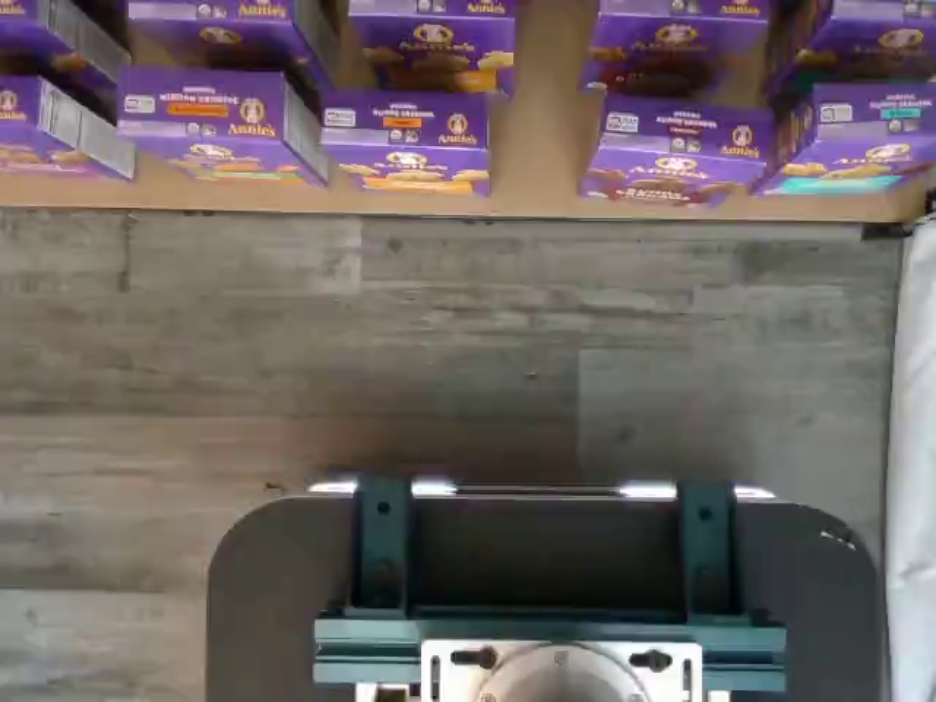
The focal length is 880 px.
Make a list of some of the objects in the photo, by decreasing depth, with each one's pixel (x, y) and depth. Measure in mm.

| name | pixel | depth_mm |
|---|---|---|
| purple cracker box | [638, 47] | 788 |
| purple cracker box | [448, 46] | 777 |
| purple cracker box | [230, 34] | 765 |
| purple cracker box | [43, 129] | 748 |
| purple cracker box | [209, 125] | 726 |
| purple cracker box | [822, 40] | 724 |
| purple cracker box | [388, 141] | 721 |
| purple cracker box | [843, 138] | 718 |
| purple cracker box | [650, 149] | 717 |

